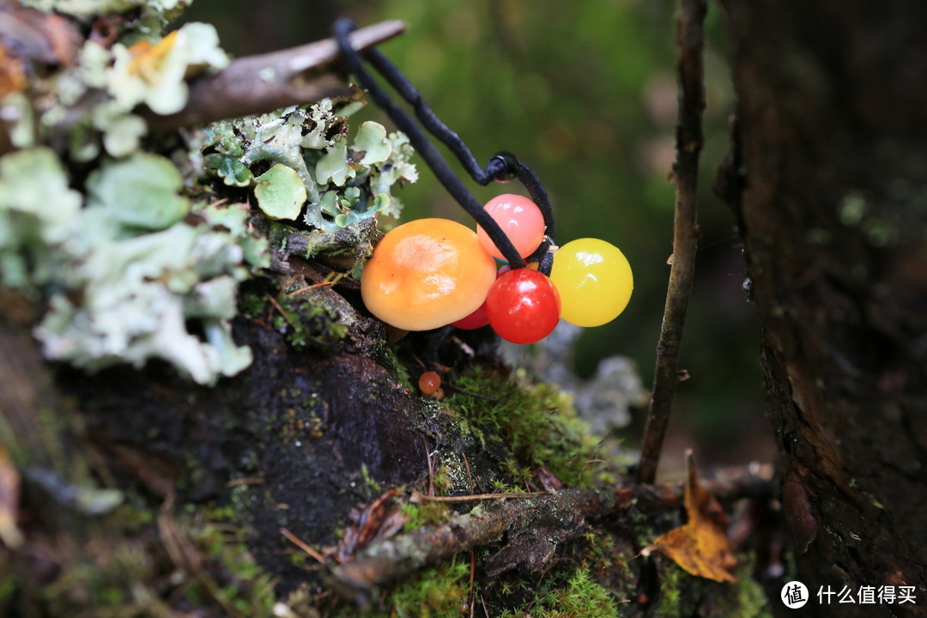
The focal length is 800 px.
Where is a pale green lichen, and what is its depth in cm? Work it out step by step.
Pixel: (317, 160)
Edges: (206, 135), (417, 178)
Apparent size = √((417 - 206)² + (178 - 135)²) = 215 px
Real size ≈ 3.0 cm
Depth = focal length × real size / apparent size = 800 × 3.0 / 215 = 11.2 cm
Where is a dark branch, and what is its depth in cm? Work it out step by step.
Pixel: (521, 529)
Edges: (328, 578), (769, 474)
Apparent size = √((769 - 328)² + (578 - 474)²) = 453 px
Real size ≈ 5.9 cm
Depth = focal length × real size / apparent size = 800 × 5.9 / 453 = 10.4 cm
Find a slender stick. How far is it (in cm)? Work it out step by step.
Pixel: (270, 81)
Edges: (148, 125), (404, 29)
Apparent size = √((404 - 148)² + (125 - 29)²) = 273 px
Real size ≈ 3.0 cm
Depth = focal length × real size / apparent size = 800 × 3.0 / 273 = 8.8 cm
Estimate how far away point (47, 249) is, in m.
0.079
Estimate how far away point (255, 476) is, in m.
0.090
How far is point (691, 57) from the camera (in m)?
0.090
